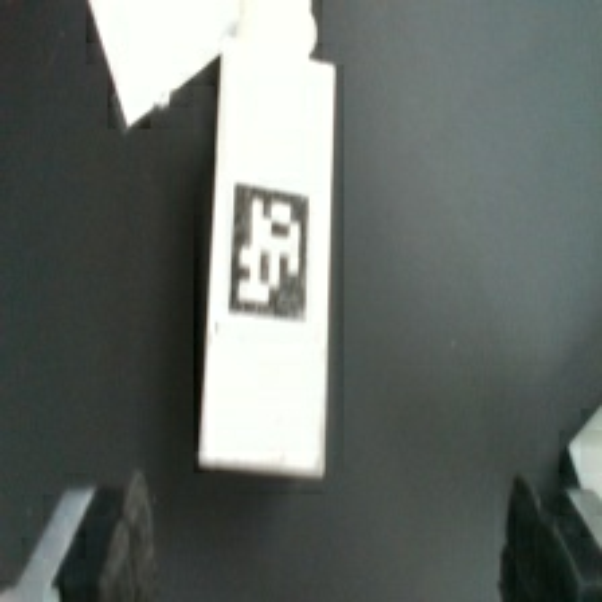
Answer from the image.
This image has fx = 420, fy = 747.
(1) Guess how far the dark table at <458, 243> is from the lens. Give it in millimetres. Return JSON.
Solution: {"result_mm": 151}
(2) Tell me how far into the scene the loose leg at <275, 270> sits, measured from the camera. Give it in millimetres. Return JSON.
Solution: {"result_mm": 107}
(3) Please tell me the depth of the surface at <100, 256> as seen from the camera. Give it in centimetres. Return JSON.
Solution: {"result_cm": 12.9}
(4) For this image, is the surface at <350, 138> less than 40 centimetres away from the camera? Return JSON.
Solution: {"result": true}
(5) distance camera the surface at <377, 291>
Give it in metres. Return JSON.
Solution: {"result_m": 0.144}
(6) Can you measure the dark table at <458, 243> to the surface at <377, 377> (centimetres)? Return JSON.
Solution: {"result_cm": 4.1}
